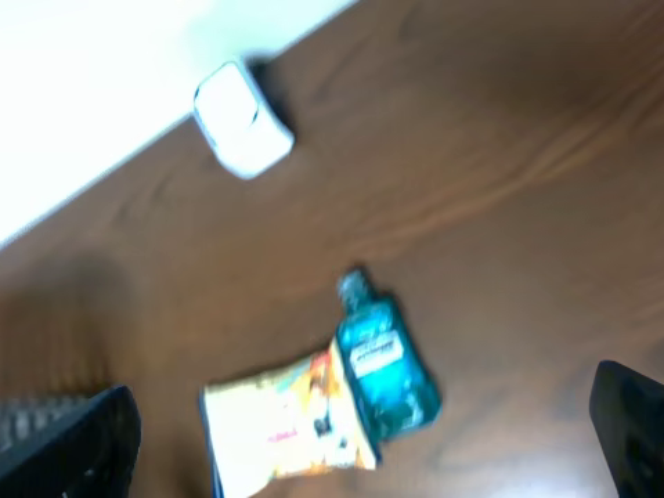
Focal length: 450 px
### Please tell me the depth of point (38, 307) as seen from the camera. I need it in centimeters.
80.6 cm

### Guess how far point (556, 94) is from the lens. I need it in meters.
0.469 m

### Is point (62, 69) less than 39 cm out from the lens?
no

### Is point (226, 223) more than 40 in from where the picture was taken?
no

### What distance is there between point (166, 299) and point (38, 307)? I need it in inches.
12.1 in

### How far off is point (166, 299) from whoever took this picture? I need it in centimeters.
66.9 cm

